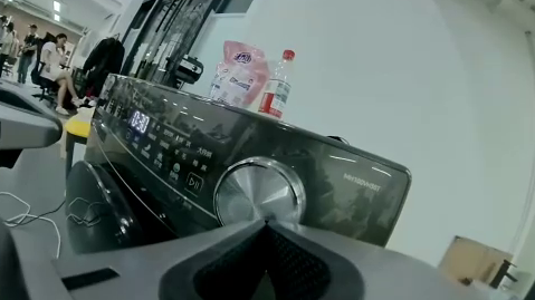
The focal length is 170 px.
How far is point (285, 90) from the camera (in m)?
0.41
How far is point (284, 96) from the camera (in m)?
0.41
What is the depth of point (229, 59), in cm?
53.3
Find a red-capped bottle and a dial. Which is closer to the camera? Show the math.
Red-capped bottle: pixel (275, 97), depth ≈ 40.3 cm
Dial: pixel (258, 189), depth ≈ 12.1 cm
Comparison: 12.1 < 40.3
Closer to the camera: dial
